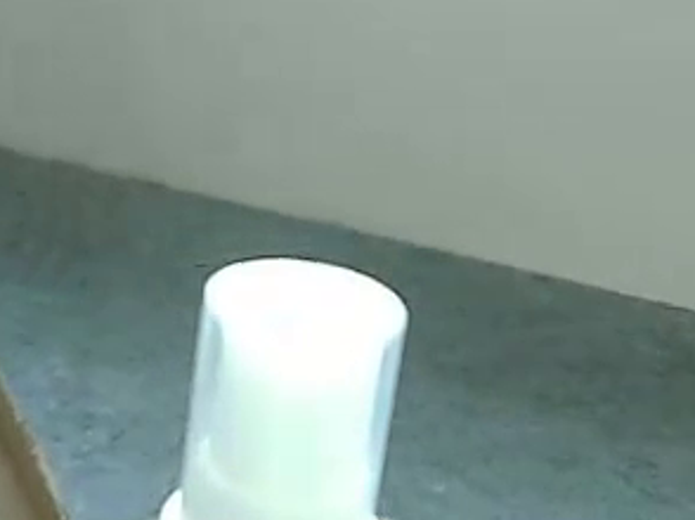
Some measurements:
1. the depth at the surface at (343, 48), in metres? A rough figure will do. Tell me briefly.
The distance from the camera to the surface at (343, 48) is 0.54 metres.
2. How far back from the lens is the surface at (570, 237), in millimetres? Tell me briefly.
From the lens, the surface at (570, 237) is about 534 millimetres away.
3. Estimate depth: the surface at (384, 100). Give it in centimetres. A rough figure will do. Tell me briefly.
From the lens, the surface at (384, 100) is about 54 centimetres away.
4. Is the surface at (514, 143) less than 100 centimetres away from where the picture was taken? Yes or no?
Yes.
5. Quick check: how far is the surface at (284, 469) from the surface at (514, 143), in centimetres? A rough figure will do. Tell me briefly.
Between the surface at (284, 469) and the surface at (514, 143), the distance is 44 centimetres.
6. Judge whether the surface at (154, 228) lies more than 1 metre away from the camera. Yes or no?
No.
